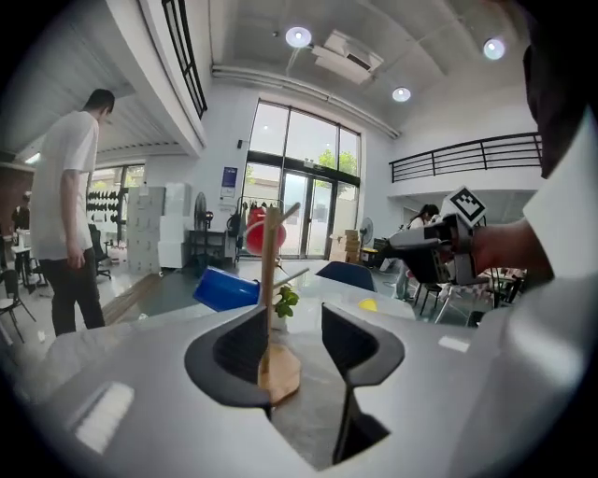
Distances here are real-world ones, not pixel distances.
From the spot at pixel [229, 192] to the spot at pixel [290, 140] it is 2.20 m.
The distance from the camera to the blue cup seen at [226, 288] is 0.17 m.
Out of the tree seen at [268, 280] and the spot at pixel [311, 309], the one further from the camera is the spot at pixel [311, 309].
A string stretched from the blue cup seen at [226, 288] to the spot at pixel [190, 273] would measure 2.79 m.
From the tree seen at [268, 280] to the spot at pixel [368, 251] it is 3.99 m.
In the real scene, the spot at pixel [341, 228] and the spot at pixel [311, 309] are separated by 4.05 m, point to point.
The camera's distance to the spot at pixel [332, 133] comes out to 3.86 m.
